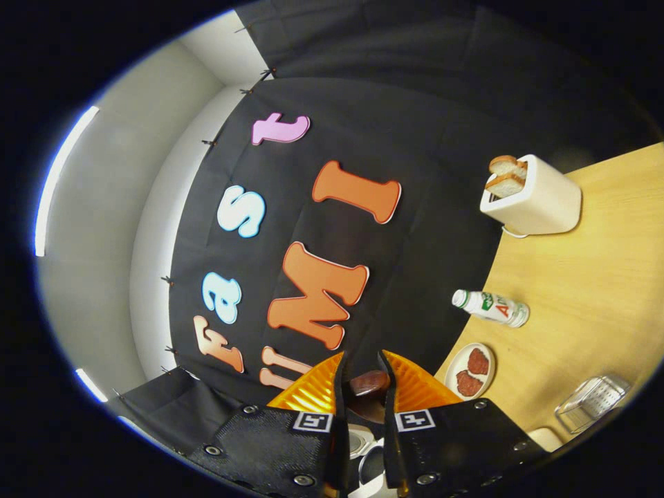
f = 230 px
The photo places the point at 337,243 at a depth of 746mm.
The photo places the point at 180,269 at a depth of 940mm.
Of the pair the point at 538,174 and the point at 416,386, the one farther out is the point at 538,174.
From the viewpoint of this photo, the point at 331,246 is 751mm away.
